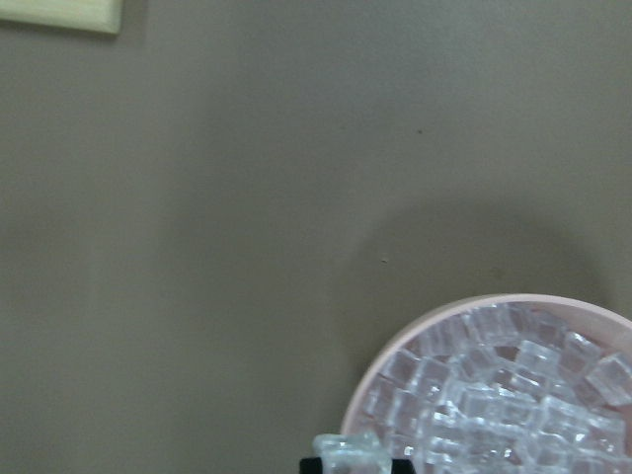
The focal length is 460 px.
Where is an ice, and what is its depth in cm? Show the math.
Pixel: (356, 453)
Endpoints: (315, 452), (387, 452)
Size in pixels = 387 - 315 = 72 px
Actual size ~ 2.9 cm
Distance from the camera = focal length * actual size / size in pixels = 460 * 2.9 / 72 = 18.5 cm
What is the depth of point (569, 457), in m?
0.27
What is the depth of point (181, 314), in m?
0.35
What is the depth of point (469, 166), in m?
0.33
